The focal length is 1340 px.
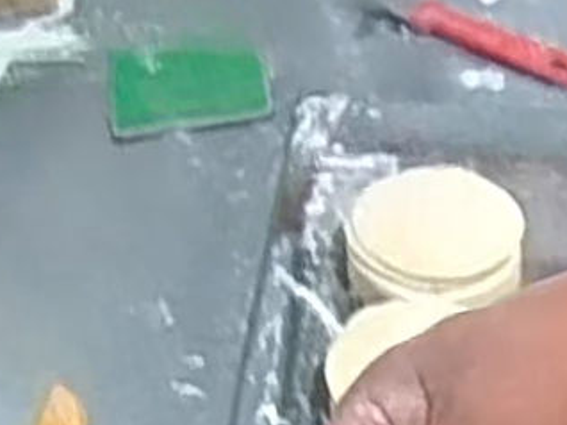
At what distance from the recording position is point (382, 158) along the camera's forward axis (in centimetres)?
76.5

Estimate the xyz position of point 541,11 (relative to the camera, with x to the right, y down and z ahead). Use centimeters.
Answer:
(17.8, -13.9, 92.5)

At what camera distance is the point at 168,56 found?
0.850 metres

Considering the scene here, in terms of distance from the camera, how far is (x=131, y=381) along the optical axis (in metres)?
0.676

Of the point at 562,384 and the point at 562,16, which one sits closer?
the point at 562,384

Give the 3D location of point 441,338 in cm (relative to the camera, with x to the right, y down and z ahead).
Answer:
(4.5, 3.6, 38.6)

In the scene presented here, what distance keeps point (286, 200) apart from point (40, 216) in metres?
0.139

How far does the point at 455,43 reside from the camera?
869mm

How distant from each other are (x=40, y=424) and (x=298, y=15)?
1.215ft

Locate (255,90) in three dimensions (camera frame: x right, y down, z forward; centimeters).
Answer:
(-1.7, -7.5, 82.7)

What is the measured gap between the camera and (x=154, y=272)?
2.378ft

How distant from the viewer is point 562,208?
2.417 feet

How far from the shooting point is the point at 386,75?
83.2cm

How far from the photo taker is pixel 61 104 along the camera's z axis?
32.30 inches

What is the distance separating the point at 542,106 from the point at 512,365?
0.478 meters

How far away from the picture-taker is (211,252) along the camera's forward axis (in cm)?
73.9

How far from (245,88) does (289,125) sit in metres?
0.044

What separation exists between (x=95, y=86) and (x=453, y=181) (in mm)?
245

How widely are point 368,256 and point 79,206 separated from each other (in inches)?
7.27
